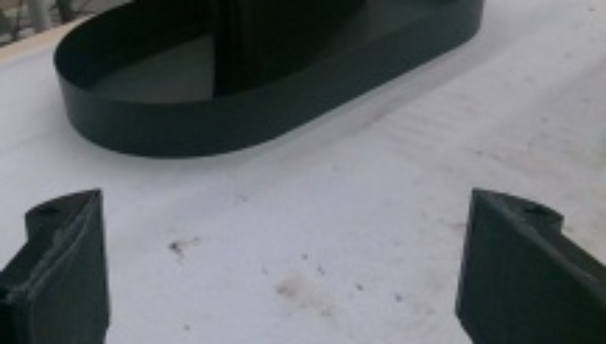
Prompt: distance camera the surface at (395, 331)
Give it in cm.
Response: 20.1 cm

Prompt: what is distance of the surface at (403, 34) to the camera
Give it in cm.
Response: 34.7 cm

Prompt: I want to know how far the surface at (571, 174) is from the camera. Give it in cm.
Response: 27.7 cm

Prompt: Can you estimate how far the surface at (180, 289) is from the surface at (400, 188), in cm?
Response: 10.7 cm

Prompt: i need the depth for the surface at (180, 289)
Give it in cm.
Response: 21.6 cm

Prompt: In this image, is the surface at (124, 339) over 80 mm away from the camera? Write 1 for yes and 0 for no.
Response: 1

